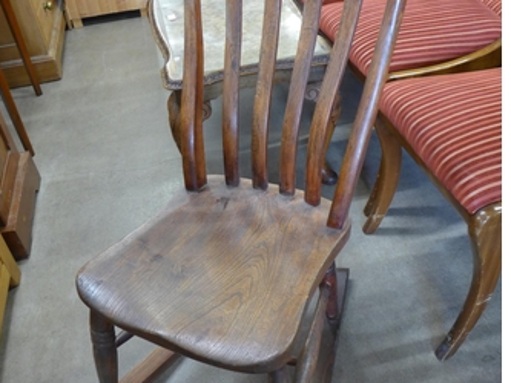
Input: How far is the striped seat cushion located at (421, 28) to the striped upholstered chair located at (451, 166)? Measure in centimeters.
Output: roughly 52.2 cm
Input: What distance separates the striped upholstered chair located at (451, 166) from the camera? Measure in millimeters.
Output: roughly 1273 mm
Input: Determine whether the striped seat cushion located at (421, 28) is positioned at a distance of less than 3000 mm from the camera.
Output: yes
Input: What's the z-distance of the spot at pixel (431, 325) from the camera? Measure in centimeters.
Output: roughly 155.1 cm
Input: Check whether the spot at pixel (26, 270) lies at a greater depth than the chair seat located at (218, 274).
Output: yes
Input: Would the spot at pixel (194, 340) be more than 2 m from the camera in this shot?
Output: no
